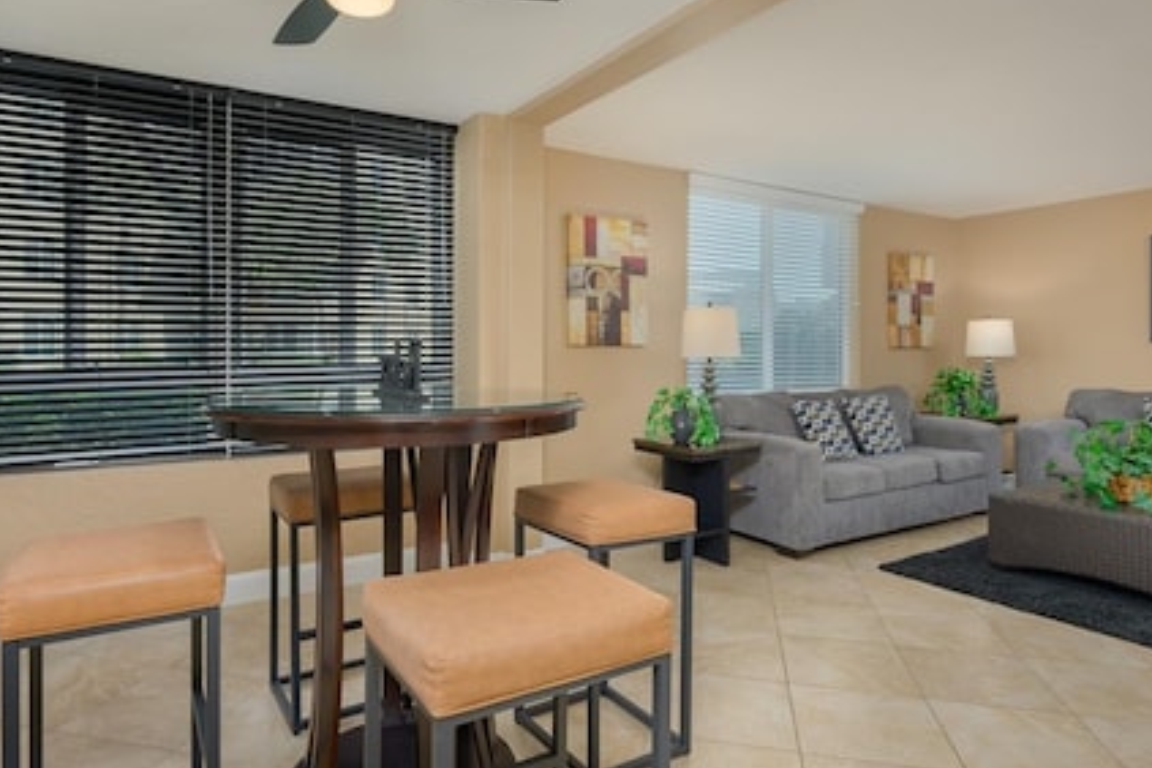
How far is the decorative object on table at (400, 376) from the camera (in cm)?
203.3
